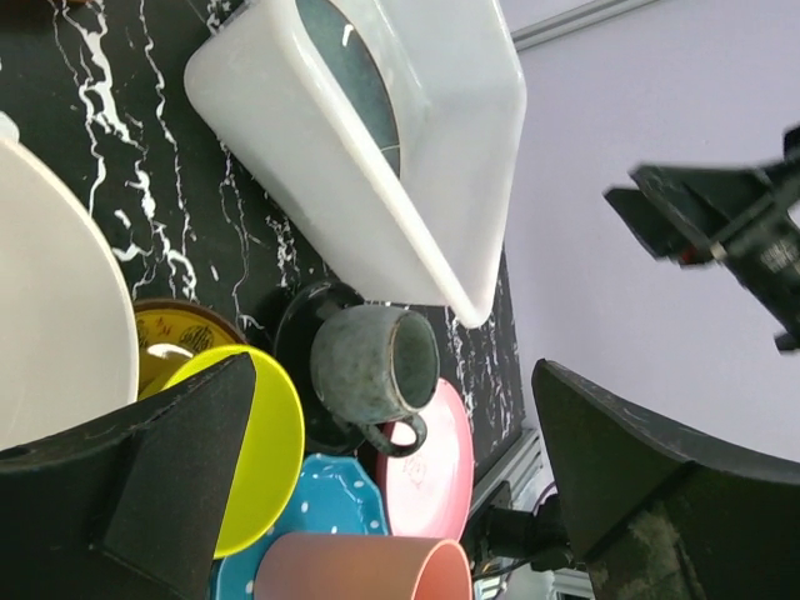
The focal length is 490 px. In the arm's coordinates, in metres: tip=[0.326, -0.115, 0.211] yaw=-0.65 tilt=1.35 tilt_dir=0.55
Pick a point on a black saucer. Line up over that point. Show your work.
Black saucer: at (329, 434)
Spot straight below the gripper: (69, 392)
Offset right in the image ≈ 0.196 m
Offset up in the image ≈ -0.015 m
Image right, in the arm's axes = (cos(yaw), sin(yaw)) = (cos(-0.65), sin(-0.65)) = (0.796, -0.605)
Image up, in the arm's axes = (-sin(yaw), cos(yaw)) = (0.605, 0.796)
Move = offset right * image right + offset up * image up = 0.196 * (0.796, -0.605) + (-0.015) * (0.605, 0.796) = (0.147, -0.131) m
New position = tip + move = (0.326, -0.115) + (0.147, -0.131) = (0.473, -0.246) m
Distance to move = sqrt(0.147^2 + (-0.131)^2) = 0.197 m
Lined up before moving (within 0.02 m)? 0.197 >= 0.02, so no
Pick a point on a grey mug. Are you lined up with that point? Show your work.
Grey mug: at (373, 353)
Spot straight below the gripper: (69, 392)
Offset right in the image ≈ 0.161 m
Offset up in the image ≈ 0.041 m
Image right, in the arm's axes = (cos(yaw), sin(yaw)) = (cos(-0.65), sin(-0.65)) = (0.796, -0.605)
Image up, in the arm's axes = (-sin(yaw), cos(yaw)) = (0.605, 0.796)
Move = offset right * image right + offset up * image up = 0.161 * (0.796, -0.605) + 0.041 * (0.605, 0.796) = (0.153, -0.065) m
New position = tip + move = (0.326, -0.115) + (0.153, -0.065) = (0.479, -0.180) m
Distance to move = sqrt(0.153^2 + (-0.065)^2) = 0.166 m
Lined up (within 0.02 m)? 0.166 >= 0.02, so no
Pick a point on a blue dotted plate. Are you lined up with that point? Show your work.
Blue dotted plate: at (334, 499)
Spot straight below the gripper: (69, 392)
Offset right in the image ≈ 0.216 m
Offset up in the image ≈ -0.068 m
Image right, in the arm's axes = (cos(yaw), sin(yaw)) = (cos(-0.65), sin(-0.65)) = (0.796, -0.605)
Image up, in the arm's axes = (-sin(yaw), cos(yaw)) = (0.605, 0.796)
Move = offset right * image right + offset up * image up = 0.216 * (0.796, -0.605) + (-0.068) * (0.605, 0.796) = (0.131, -0.185) m
New position = tip + move = (0.326, -0.115) + (0.131, -0.185) = (0.457, -0.300) m
Distance to move = sqrt(0.131^2 + (-0.185)^2) = 0.227 m
Lined up (within 0.02 m)? 0.227 >= 0.02, so no
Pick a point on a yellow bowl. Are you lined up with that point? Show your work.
Yellow bowl: at (270, 456)
Spot straight below the gripper: (69, 392)
Offset right in the image ≈ 0.112 m
Offset up in the image ≈ -0.032 m
Image right, in the arm's axes = (cos(yaw), sin(yaw)) = (cos(-0.65), sin(-0.65)) = (0.796, -0.605)
Image up, in the arm's axes = (-sin(yaw), cos(yaw)) = (0.605, 0.796)
Move = offset right * image right + offset up * image up = 0.112 * (0.796, -0.605) + (-0.032) * (0.605, 0.796) = (0.070, -0.093) m
New position = tip + move = (0.326, -0.115) + (0.070, -0.093) = (0.396, -0.208) m
Distance to move = sqrt(0.070^2 + (-0.093)^2) = 0.116 m
Lined up (within 0.02 m)? 0.116 >= 0.02, so no
